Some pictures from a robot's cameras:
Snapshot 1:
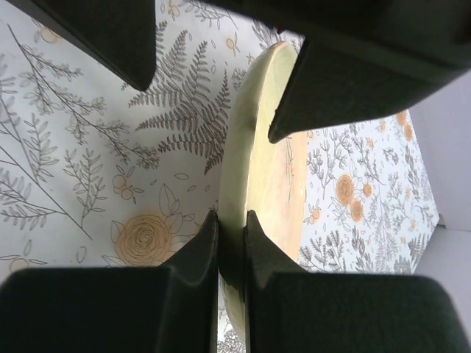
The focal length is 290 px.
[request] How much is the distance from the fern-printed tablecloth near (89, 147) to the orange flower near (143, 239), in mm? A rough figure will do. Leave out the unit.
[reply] 77
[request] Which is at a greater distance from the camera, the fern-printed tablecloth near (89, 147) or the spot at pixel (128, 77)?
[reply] fern-printed tablecloth near (89, 147)
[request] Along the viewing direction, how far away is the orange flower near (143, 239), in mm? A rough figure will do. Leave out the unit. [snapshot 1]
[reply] 217
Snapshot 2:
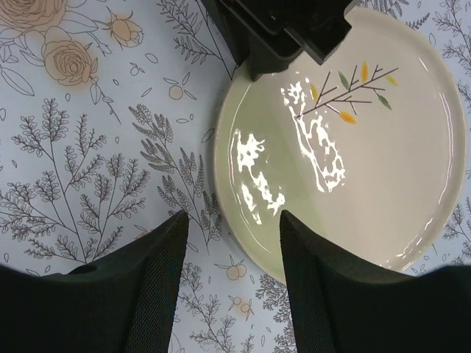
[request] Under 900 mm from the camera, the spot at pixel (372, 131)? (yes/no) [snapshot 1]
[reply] yes
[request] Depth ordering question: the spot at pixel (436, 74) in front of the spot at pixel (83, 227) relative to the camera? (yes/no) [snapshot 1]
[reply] yes
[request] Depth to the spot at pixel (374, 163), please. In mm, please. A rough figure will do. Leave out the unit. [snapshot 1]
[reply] 421
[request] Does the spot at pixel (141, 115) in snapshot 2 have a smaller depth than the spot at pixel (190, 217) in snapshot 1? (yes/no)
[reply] yes
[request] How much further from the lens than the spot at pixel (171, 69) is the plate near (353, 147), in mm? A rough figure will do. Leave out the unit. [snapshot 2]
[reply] 32
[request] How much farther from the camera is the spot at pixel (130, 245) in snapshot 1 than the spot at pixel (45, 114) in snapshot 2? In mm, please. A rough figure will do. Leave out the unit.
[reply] 38
